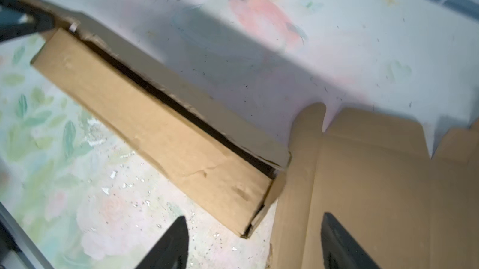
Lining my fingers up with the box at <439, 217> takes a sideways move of 0.26 metres right.
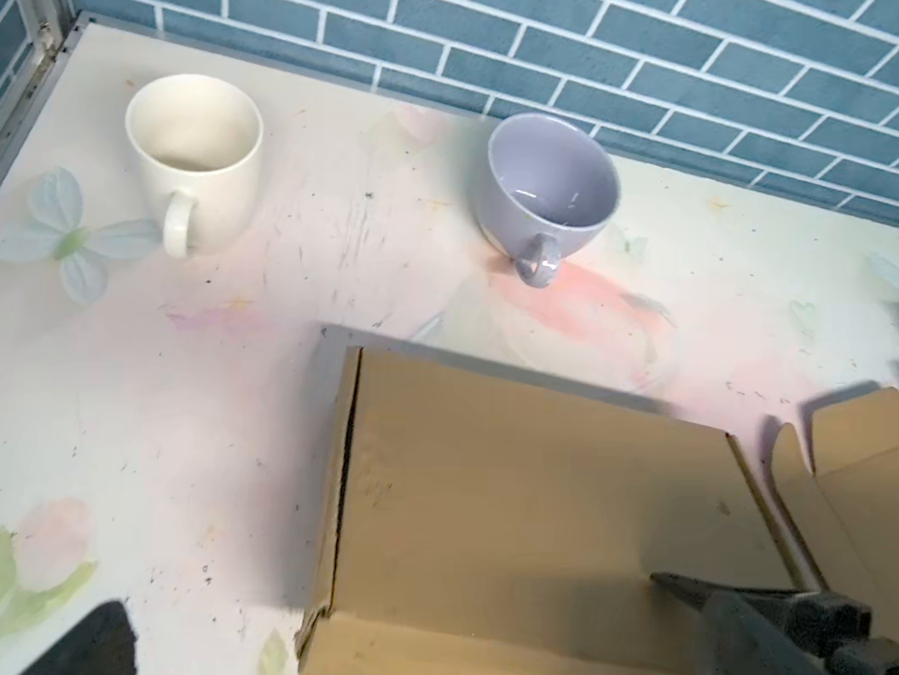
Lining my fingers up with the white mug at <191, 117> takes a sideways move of 0.15 metres left.
